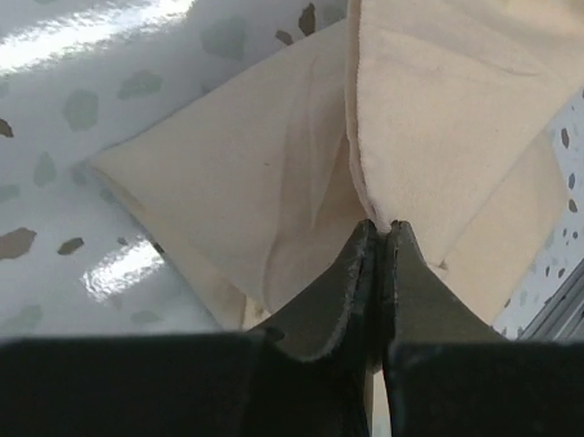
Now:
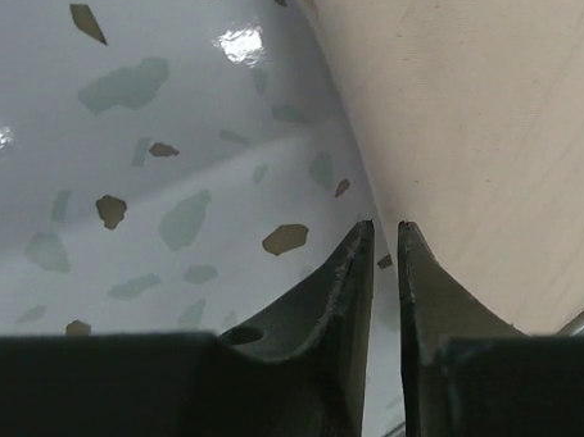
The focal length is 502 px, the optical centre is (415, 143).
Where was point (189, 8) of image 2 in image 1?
[53, 266]
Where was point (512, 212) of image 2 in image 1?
hidden
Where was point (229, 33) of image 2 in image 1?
[86, 274]
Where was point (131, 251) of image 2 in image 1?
out of view
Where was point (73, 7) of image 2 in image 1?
out of view
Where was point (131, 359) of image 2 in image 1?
on the gripper
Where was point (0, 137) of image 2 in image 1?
out of view
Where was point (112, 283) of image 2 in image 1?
out of view
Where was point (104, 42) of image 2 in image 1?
out of view
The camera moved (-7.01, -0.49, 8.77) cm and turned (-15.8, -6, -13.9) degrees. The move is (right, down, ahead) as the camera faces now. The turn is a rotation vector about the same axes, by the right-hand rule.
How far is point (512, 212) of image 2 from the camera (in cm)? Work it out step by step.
In image 1: hidden, so can't triangulate
Depth by eye ≈ 18.4 cm
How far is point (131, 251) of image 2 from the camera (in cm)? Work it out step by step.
In image 1: out of view, so can't triangulate
Depth by eye ≈ 17.0 cm
